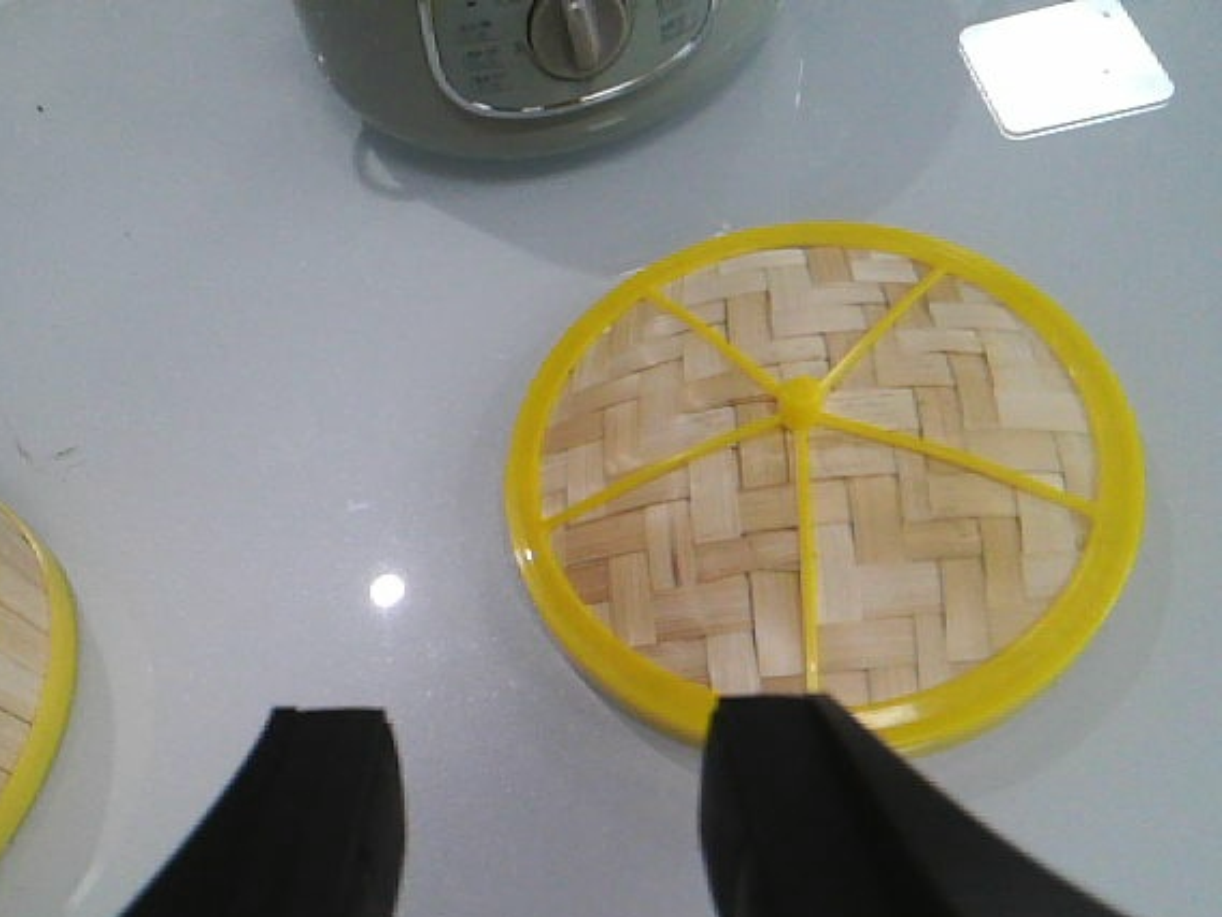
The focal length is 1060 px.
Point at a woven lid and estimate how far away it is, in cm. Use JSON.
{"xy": [825, 485], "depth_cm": 35.5}
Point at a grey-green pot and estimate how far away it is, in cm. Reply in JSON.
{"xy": [534, 54], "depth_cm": 43.6}
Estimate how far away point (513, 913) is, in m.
0.341
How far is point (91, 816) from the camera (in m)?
0.388
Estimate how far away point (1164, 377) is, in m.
0.394
